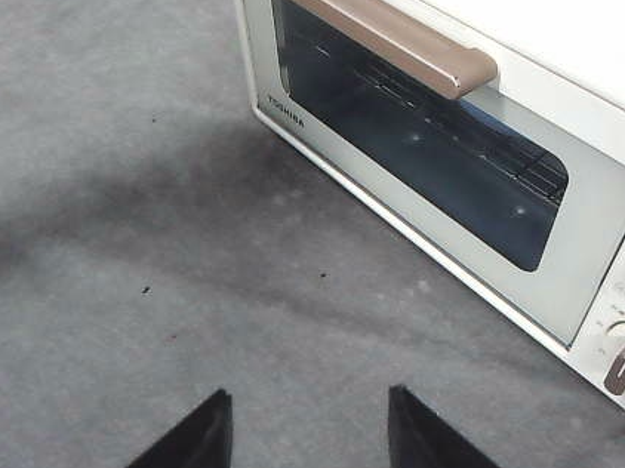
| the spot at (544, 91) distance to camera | 28.7 centimetres. |
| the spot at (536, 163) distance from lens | 31.7 centimetres. |
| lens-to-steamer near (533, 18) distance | 29.3 centimetres. |
